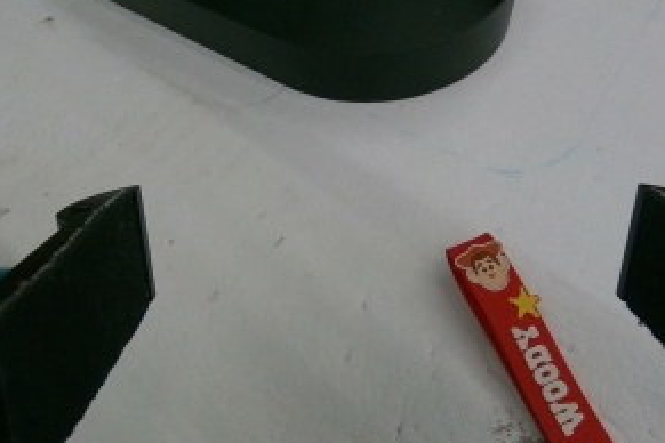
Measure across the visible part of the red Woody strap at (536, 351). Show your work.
Actual span ≈ 1.7 cm
Opposite edges: (508, 368), (554, 342)
Span in pixels = sqrt((554 - 508)^2 + (368 - 342)^2) = 53 px
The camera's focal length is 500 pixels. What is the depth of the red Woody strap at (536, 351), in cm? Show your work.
Depth = focal length * actual span / span in pixels = 500 * 1.7 / 53 = 16.0 cm
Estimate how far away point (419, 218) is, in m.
0.197
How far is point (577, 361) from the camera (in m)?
0.161
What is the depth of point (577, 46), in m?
0.248
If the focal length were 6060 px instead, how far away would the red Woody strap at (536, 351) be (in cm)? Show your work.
Depth = focal length * actual span / span in pixels = 6060 * 1.7 / 53 = 194.4 cm
